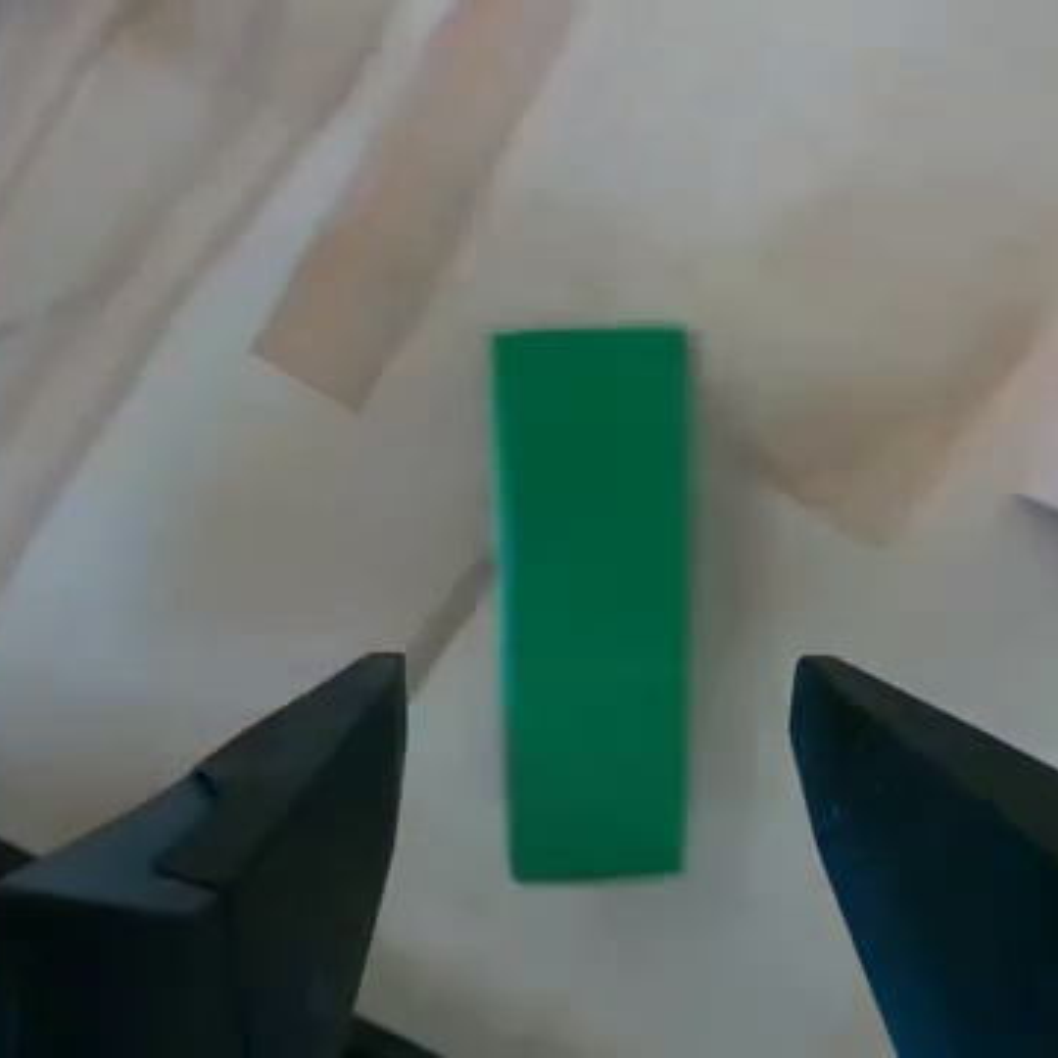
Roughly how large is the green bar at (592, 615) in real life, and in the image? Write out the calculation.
Actual span ≈ 7.3 cm
Edge pixels: (592, 327), (592, 880)
Span in pixels = 880 − 327 = 553 px
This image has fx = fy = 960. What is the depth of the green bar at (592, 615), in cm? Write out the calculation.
Distance = focal length × actual span ÷ span in pixels = 960 × 7.3 ÷ 553 = 12.7 cm
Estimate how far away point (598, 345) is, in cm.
11.4
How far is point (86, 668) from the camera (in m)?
0.133
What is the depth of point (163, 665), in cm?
13.3
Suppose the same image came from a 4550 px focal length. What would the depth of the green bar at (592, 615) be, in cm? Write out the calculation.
Distance = focal length × actual span ÷ span in pixels = 4550 × 7.3 ÷ 553 = 60.1 cm
